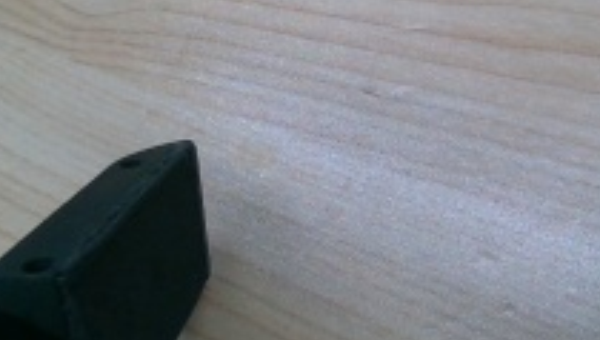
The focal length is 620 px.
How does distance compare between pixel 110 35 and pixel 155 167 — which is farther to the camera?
pixel 110 35

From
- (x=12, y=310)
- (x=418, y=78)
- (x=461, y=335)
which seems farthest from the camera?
(x=418, y=78)

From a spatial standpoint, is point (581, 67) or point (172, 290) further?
point (581, 67)

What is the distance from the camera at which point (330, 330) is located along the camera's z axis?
9.9 centimetres

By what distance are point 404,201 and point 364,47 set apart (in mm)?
33

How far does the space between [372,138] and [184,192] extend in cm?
4.0

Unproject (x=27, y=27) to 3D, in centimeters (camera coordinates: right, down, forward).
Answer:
(-5.4, -2.9, 13.4)

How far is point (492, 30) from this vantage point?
0.119 meters

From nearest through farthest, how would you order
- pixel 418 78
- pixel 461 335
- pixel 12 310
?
pixel 12 310
pixel 461 335
pixel 418 78

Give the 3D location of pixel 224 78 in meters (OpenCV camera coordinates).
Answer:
(-0.014, -0.017, 0.122)

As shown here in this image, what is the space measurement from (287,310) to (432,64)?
0.053 metres

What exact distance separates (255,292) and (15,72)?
0.217 ft

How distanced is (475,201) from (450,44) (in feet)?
0.110

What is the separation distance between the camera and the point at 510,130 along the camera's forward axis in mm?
109

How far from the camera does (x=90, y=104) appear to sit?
12.4 cm

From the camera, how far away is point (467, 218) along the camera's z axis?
0.103 meters

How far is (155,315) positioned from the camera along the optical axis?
0.259ft

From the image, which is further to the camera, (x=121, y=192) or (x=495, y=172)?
(x=495, y=172)

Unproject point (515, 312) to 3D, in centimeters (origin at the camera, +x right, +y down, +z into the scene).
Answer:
(3.4, 2.3, 9.5)

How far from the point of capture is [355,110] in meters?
0.115

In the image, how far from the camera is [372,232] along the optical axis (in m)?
0.104

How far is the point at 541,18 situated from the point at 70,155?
9.3 cm

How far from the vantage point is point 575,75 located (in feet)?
0.366
